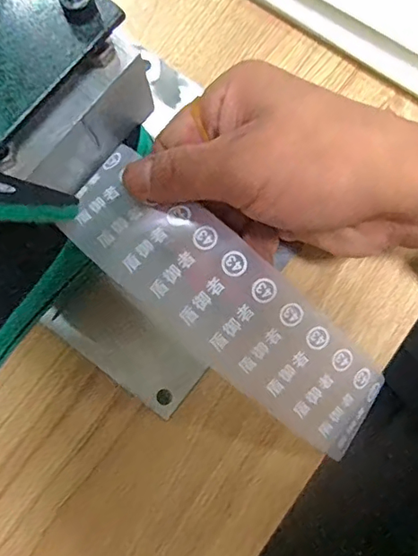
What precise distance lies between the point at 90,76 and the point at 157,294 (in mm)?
91

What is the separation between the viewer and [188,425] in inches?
8.87

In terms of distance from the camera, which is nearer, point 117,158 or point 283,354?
point 283,354

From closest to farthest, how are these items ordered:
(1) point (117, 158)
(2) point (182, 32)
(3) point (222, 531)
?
(3) point (222, 531), (1) point (117, 158), (2) point (182, 32)

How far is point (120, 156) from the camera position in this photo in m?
0.234

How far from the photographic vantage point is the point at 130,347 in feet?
0.768

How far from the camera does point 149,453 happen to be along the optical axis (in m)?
0.223

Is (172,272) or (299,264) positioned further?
(299,264)

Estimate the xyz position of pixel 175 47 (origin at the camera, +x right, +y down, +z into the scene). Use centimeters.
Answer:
(-1.7, -12.1, 27.8)

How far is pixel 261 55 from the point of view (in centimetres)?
27.6

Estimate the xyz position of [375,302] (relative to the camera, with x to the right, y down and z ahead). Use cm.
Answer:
(8.0, 1.2, 23.9)

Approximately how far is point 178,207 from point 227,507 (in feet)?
0.430

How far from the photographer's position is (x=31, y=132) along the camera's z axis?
8.10 inches

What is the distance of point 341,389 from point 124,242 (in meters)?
0.112

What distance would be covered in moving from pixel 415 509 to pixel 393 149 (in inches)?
11.29

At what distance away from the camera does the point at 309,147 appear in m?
0.173

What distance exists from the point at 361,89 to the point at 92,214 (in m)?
0.155

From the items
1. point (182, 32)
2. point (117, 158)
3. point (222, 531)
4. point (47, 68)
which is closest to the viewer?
point (47, 68)

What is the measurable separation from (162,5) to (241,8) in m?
0.043

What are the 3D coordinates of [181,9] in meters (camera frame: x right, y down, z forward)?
(-0.014, -0.144, 0.285)

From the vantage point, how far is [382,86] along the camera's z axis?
268 mm

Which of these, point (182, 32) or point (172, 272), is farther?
point (182, 32)

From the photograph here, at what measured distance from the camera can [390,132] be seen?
175mm
